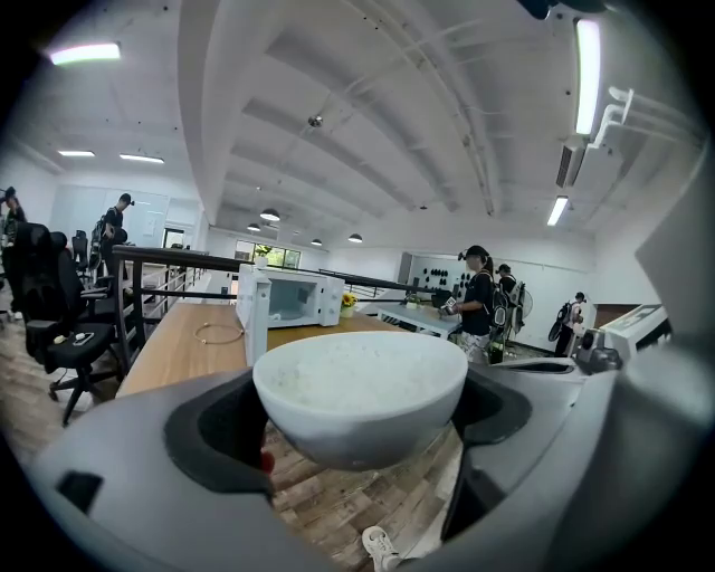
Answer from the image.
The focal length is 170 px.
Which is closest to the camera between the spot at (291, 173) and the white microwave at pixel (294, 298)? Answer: the white microwave at pixel (294, 298)
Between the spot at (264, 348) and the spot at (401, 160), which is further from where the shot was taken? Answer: the spot at (401, 160)
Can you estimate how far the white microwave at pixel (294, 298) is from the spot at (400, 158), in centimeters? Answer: about 383.1 centimetres
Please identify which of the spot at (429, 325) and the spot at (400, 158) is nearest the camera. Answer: the spot at (429, 325)
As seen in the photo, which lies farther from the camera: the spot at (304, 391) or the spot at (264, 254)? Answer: the spot at (264, 254)
